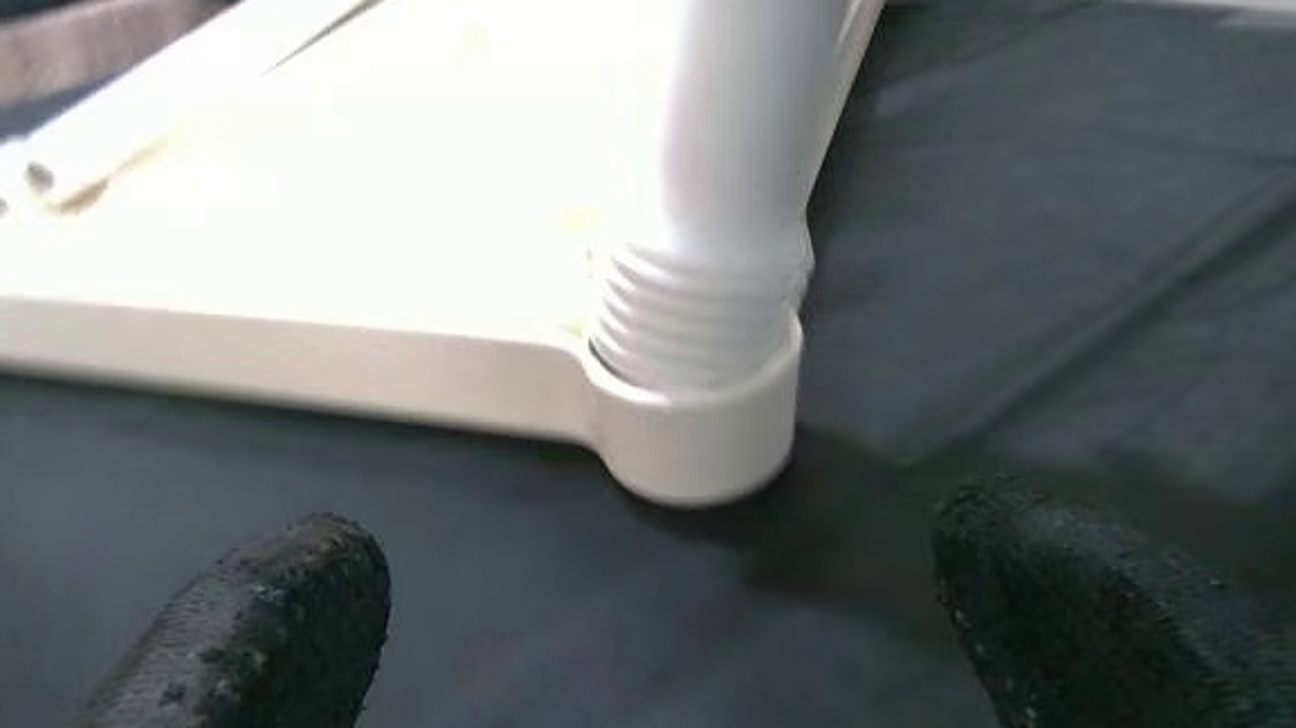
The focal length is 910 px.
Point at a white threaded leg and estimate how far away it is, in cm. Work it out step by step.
Pixel: (706, 273)
Edge pixels: (657, 127), (814, 168)
Apparent span = √((814 − 657)² + (168 − 127)²) = 162 px
Physical span ≈ 3.5 cm
Depth = focal length × physical span / apparent span = 910 × 3.5 / 162 = 19.7 cm
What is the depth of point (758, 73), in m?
0.17
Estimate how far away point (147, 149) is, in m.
0.41
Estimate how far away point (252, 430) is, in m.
0.28
